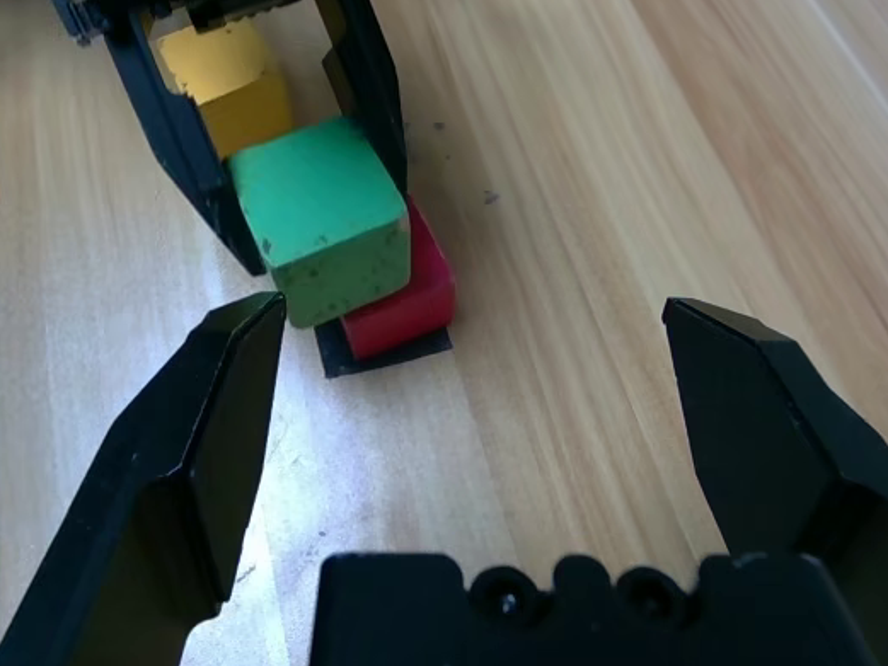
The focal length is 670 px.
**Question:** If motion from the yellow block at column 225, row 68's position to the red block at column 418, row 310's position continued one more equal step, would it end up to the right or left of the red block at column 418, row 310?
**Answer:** right

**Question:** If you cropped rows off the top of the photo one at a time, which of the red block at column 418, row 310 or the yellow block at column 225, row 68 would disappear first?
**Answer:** the yellow block

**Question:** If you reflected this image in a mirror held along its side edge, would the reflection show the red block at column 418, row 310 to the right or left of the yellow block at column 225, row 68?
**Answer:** left

